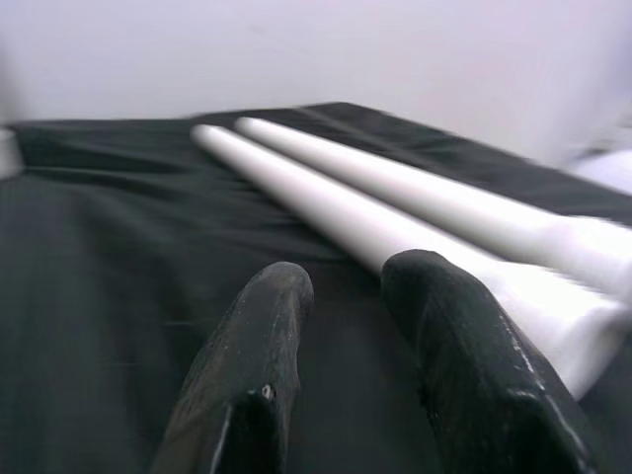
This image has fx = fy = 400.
Judge whether point x=213, y=142 lies more than 100 centimetres away from the camera. Answer: no
Pick the nearer of point x=300, y=281 and point x=550, y=21. Tell me briefly. Answer: Should be point x=300, y=281.
How far is point x=522, y=338 to point x=488, y=322? Tell me briefly. Answer: Somewhere around 0.5 centimetres.
